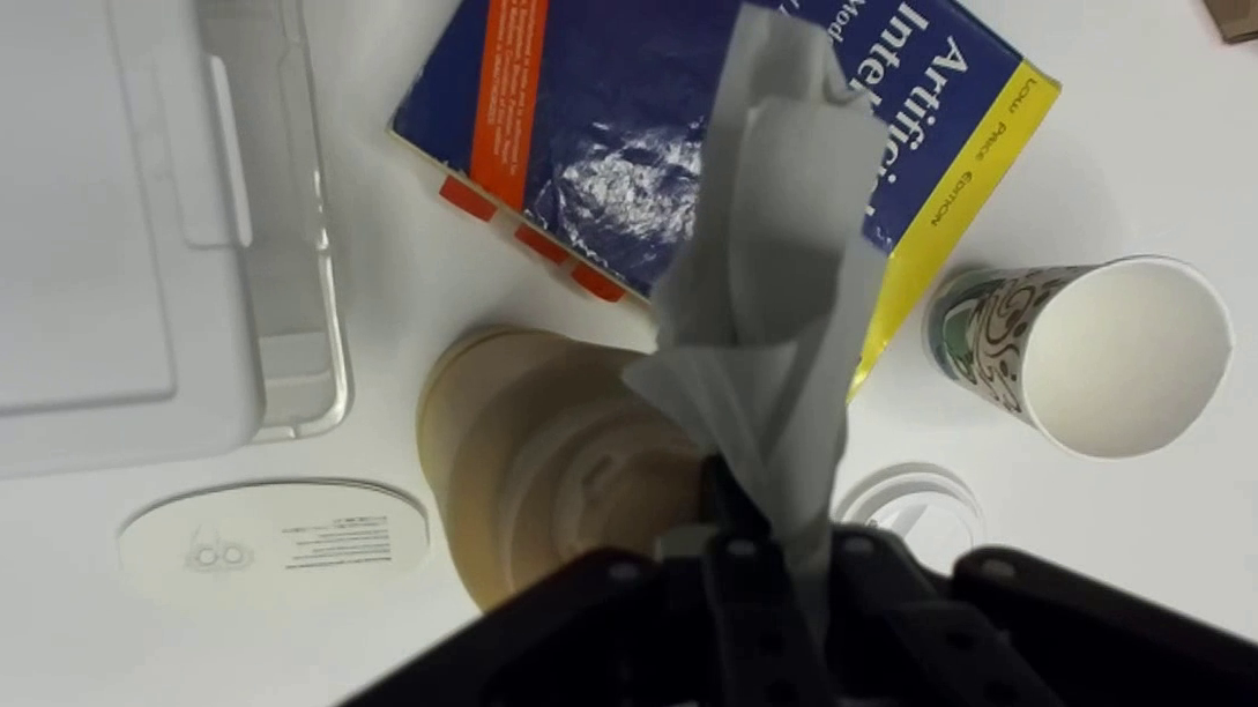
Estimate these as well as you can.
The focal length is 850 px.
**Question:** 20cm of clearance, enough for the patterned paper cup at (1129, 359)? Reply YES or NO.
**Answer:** YES

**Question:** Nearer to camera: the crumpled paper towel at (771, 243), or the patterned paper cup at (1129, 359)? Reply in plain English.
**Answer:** In the comparison between the crumpled paper towel at (771, 243) and the patterned paper cup at (1129, 359), the closer to the camera is the crumpled paper towel.

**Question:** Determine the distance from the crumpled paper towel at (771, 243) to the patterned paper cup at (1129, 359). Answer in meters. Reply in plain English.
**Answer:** The real-world distance between the crumpled paper towel at (771, 243) and the patterned paper cup at (1129, 359) is approximately 0.285m.

